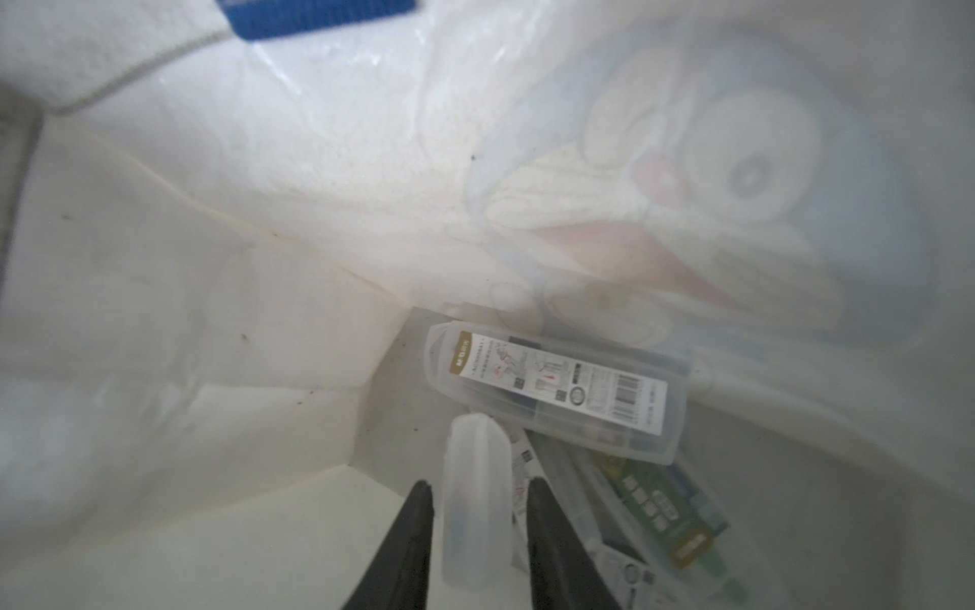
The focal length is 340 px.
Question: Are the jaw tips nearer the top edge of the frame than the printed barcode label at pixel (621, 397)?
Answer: No.

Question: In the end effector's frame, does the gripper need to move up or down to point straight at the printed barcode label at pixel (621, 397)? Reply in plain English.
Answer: In the end effector's frame, the vertical direction toward the printed barcode label at pixel (621, 397) is down.

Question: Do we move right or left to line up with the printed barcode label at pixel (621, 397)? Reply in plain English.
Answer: From the hand's current position, the printed barcode label at pixel (621, 397) is to the right.

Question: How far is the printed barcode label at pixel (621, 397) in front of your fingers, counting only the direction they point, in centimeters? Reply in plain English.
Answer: For the fingertips to be even with the printed barcode label at pixel (621, 397), the arm must advance 6.9 centimeters.

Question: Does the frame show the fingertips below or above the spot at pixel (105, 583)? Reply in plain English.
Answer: In the frame, the fingertips are above the spot at pixel (105, 583).

